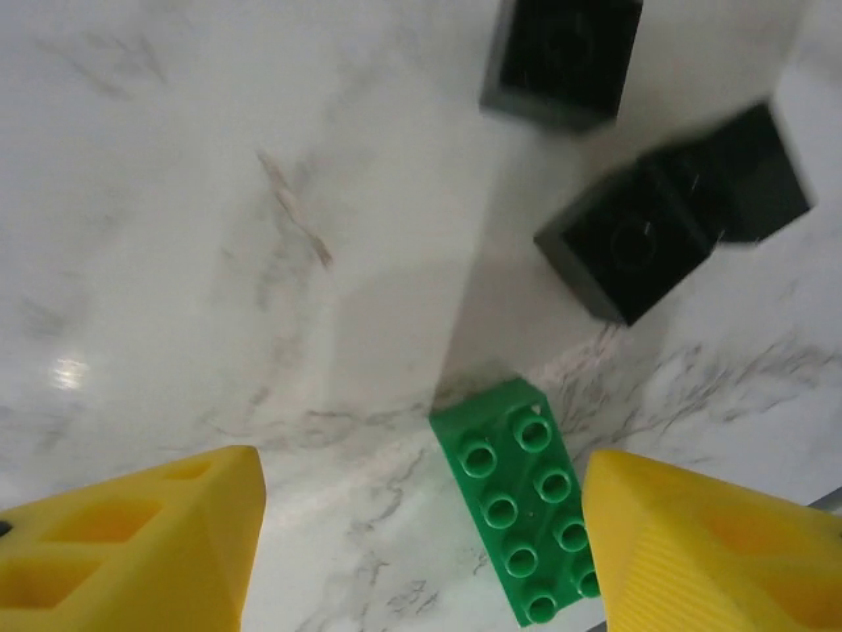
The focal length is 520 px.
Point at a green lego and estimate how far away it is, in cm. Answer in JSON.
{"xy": [501, 441], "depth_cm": 13.7}
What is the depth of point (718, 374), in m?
0.167
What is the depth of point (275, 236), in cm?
14.1
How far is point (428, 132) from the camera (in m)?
0.144
